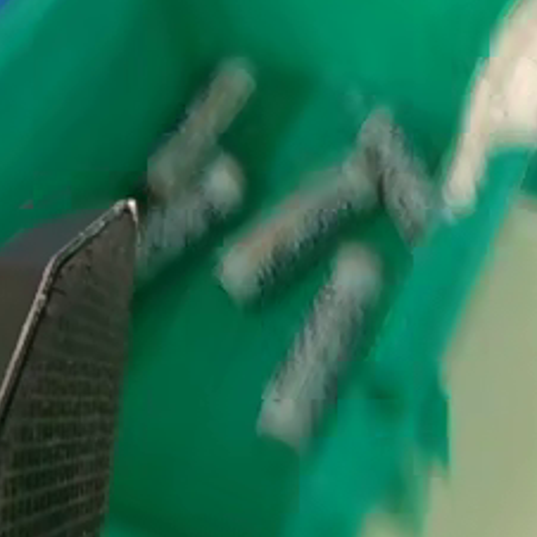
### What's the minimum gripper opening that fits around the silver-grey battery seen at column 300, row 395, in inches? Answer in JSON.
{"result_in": 0.5}

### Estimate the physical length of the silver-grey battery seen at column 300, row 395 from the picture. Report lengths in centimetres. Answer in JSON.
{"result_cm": 4.9}

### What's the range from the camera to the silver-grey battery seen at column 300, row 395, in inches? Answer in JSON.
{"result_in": 8.2}

